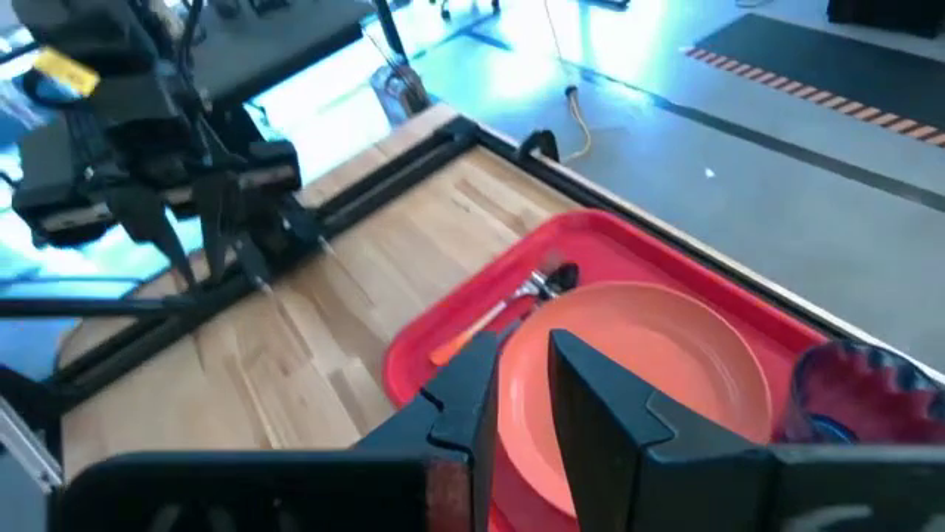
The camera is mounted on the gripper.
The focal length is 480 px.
[request] Work out how much the end effector should move sideways and vertically to point at the yellow label. In cm, please. No need to be exact. Don't use digits.
[reply] twenty-eight centimetres to the left, seven centimetres up
[request] Would moving the gripper 50 centimetres in its pointing direction leave it still before the yellow label?
[reply] no
